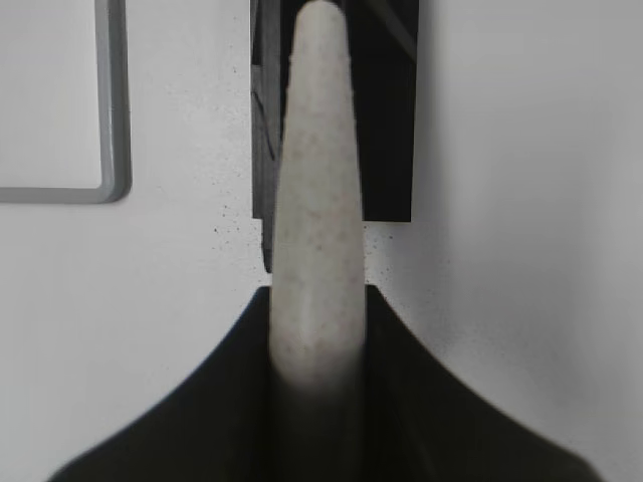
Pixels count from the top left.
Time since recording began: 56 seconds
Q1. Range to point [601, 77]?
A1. 8.9 inches, roughly.

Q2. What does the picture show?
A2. A long, pale, rounded object extends up the middle of the view, over a black rectangular item on a whitish surface.

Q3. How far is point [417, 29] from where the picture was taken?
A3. Close to 9.0 inches.

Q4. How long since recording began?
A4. 56 seconds

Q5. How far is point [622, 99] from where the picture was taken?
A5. It's roughly 9.0 inches from the lens.

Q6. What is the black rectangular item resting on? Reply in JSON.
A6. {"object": "black rectangular item", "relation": "on", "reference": "whitish surface"}

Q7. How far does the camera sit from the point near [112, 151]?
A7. Maybe 9.8 inches.

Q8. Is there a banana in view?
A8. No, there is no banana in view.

